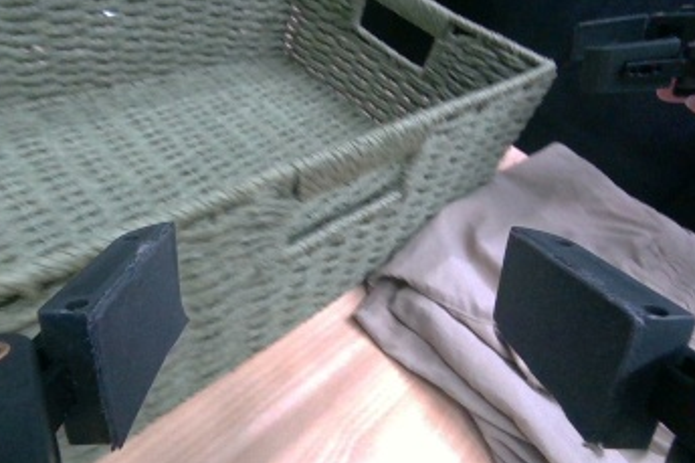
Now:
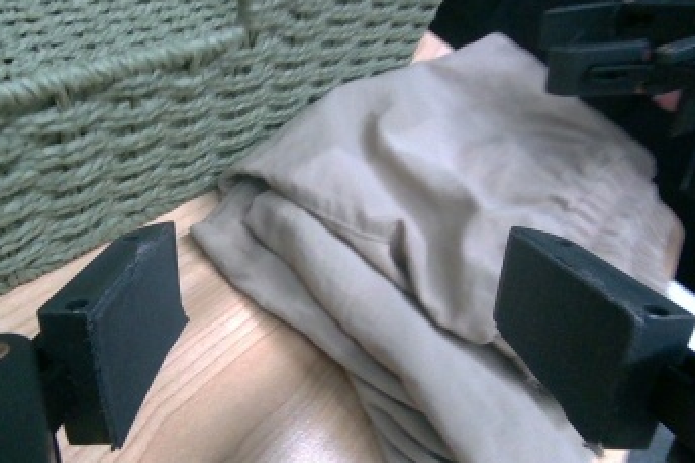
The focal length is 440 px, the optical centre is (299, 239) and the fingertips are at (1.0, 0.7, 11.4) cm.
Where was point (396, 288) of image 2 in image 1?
[501, 357]
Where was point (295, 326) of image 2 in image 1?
[433, 382]
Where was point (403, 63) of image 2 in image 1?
[488, 180]
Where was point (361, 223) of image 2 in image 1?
[475, 311]
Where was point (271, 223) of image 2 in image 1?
[411, 310]
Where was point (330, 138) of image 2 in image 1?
[446, 249]
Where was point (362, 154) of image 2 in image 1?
[468, 258]
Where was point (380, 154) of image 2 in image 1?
[481, 258]
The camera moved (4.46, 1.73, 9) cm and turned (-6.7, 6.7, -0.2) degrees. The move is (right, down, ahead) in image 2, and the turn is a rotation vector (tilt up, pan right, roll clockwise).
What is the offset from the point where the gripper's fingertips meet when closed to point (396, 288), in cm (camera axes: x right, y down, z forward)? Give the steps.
Same point in image 1: (501, 357)
Lens distortion: small
With the camera's turn undone = (501, 357) rotated by (6.7, -6.7, 0.2) degrees = (437, 300)
Shift in x = 437 - 396 = 41 px
Pixels from centre = 437 - 299 = 138 px
Depth = (focal length * move right - pixels from centre * move ahead) / shift = (440 * 4.46 - 138 * 9) / 41 = (1962.4 - 1242) / 41 = 720.4 / 41 = 17.6 cm
Right of the camera = (x - centre x) * depth / focal length = (396 - 299) * 17.6 / 440 = 3.9 cm
Down from the camera = (y - centre y) * depth / focal length = (288 - 239) * 17.6 / 440 = 2.0 cm
Offset = (right, down, depth) - fingertips = (3.9, 2.0, 17.6) - (1.0, 0.7, 11.4) = (2.9, 1.3, 6.2) cm
Between the fingers? no
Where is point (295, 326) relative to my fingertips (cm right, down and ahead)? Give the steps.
Same point in image 1: (433, 382)
Lens distortion: small
With the camera's turn undone = (433, 382) rotated by (6.7, -6.7, 0.2) degrees = (375, 324)
Shift in x = 375 - 295 = 80 px
Pixels from centre = 375 - 299 = 76 px
Depth = (focal length * move right - pixels from centre * move ahead) / shift = (440 * 4.46 - 76 * 9) / 80 = (1962.4 - 684) / 80 = 1278.4 / 80 = 16.0 cm
Right of the camera = (x - centre x) * depth / focal length = (295 - 299) * 16.0 / 440 = -0.1 cm
Down from the camera = (y - centre y) * depth / focal length = (326 - 239) * 16.0 / 440 = 3.2 cm
Offset = (right, down, depth) - fingertips = (-0.1, 3.2, 16.0) - (1.0, 0.7, 11.4) = (-1.1, 2.5, 4.6) cm
Between the fingers? no
